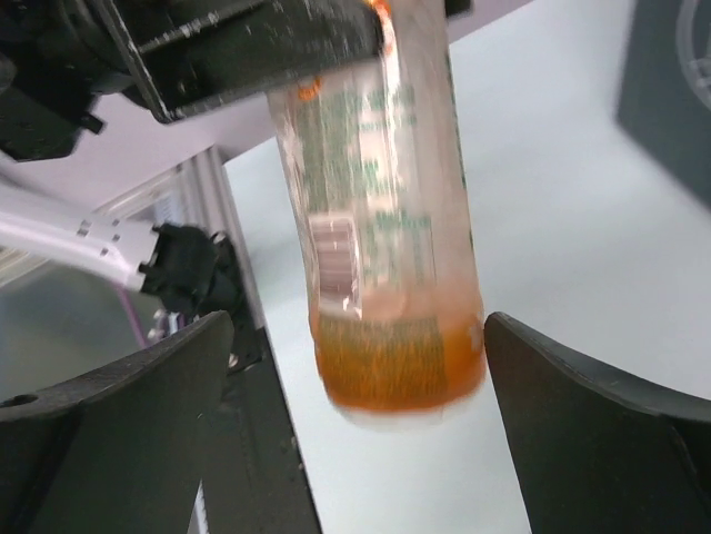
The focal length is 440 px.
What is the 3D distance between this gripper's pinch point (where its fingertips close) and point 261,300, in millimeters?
451

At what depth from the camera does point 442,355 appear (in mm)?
139

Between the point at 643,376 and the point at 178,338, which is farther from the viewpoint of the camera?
the point at 643,376

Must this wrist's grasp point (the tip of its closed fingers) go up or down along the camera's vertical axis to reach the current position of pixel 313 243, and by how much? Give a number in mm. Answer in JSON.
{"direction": "up", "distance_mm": 26}

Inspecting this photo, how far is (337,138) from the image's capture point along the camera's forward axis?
0.13 m

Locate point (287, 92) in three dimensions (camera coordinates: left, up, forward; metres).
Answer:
(0.024, 0.058, 0.141)

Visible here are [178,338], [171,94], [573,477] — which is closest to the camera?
[573,477]

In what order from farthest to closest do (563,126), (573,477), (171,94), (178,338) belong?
(563,126) > (171,94) > (178,338) > (573,477)

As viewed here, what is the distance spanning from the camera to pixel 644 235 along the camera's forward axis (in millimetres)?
466

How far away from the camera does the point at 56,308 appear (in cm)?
69.3

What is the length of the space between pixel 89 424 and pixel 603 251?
0.51 m

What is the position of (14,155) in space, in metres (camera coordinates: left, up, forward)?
(0.221, 0.074, 0.275)

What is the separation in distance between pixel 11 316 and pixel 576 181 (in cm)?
88.5

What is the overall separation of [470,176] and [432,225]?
0.47 m

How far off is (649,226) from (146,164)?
73.7 centimetres

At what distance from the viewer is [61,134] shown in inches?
10.13

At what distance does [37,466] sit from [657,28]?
0.51m

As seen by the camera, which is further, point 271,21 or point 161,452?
point 271,21

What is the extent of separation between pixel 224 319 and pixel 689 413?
0.394ft

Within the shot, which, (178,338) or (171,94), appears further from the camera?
(171,94)

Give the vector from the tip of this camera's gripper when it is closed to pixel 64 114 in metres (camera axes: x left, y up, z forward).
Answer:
(0.169, 0.106, 0.097)

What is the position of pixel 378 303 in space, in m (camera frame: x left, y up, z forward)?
(-0.006, -0.010, 0.137)

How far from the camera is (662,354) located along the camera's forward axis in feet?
1.34

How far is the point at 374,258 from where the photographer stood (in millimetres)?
136

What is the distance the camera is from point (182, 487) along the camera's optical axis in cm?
10.7

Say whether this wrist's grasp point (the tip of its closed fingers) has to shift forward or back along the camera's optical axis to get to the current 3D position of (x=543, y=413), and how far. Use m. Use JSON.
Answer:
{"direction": "back", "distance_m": 0.049}

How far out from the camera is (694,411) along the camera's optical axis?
0.06 m
